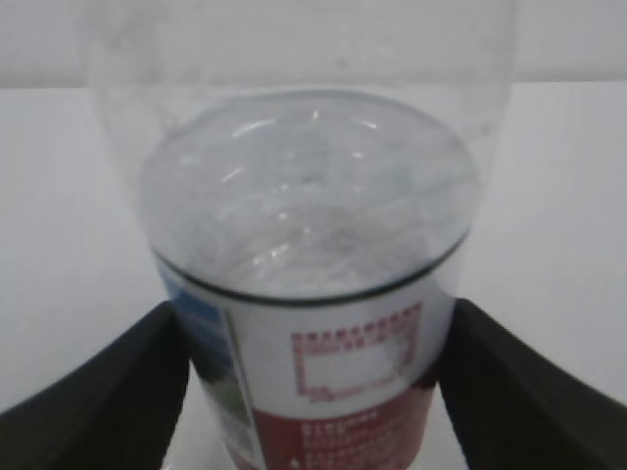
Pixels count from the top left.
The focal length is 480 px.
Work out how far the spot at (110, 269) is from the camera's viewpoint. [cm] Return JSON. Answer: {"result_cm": 24.2}
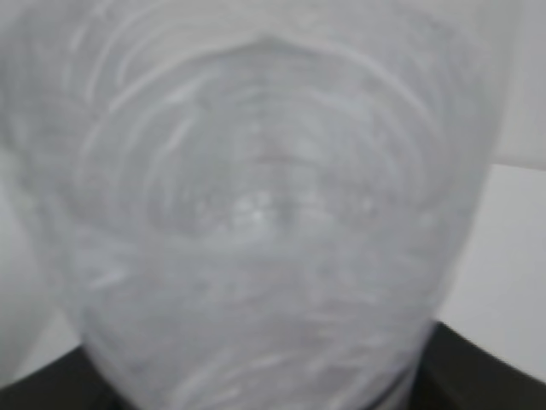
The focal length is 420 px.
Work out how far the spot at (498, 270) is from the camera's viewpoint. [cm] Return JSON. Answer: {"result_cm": 36.6}
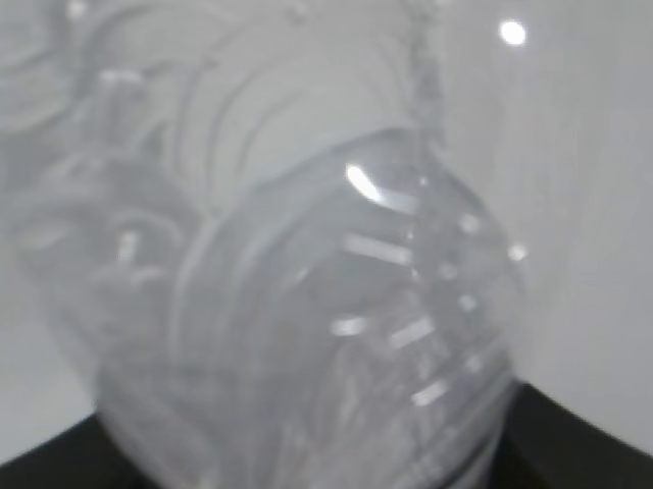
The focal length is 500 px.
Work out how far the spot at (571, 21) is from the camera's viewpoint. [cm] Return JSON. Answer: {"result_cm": 36.6}
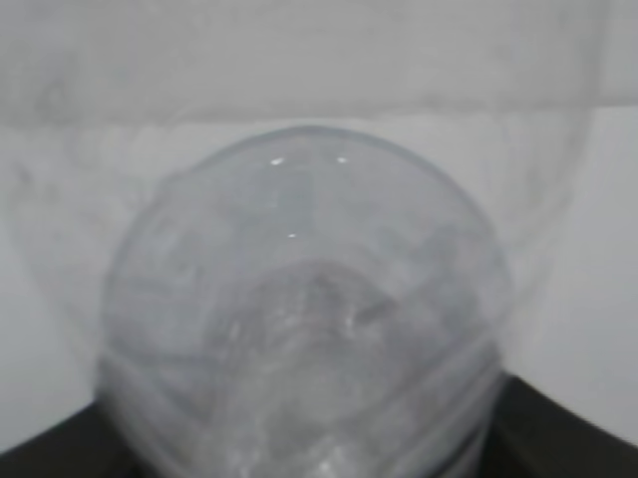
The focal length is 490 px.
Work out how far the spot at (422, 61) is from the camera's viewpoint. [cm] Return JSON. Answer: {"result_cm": 33.5}
